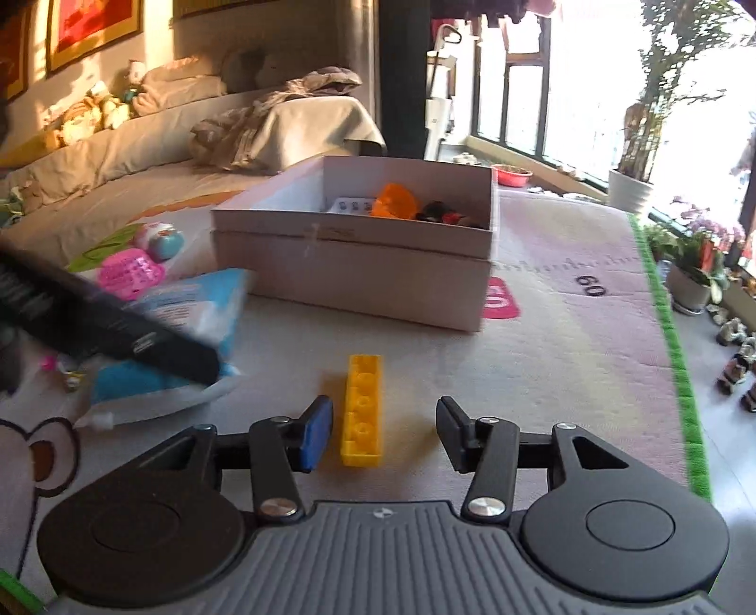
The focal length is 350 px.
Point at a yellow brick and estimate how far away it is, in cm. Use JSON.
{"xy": [363, 412], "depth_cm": 15.0}
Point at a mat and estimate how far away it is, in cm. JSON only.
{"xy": [567, 341], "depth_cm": 20.9}
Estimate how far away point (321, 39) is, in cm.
121.5
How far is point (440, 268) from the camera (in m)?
0.196
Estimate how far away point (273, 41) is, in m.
1.201
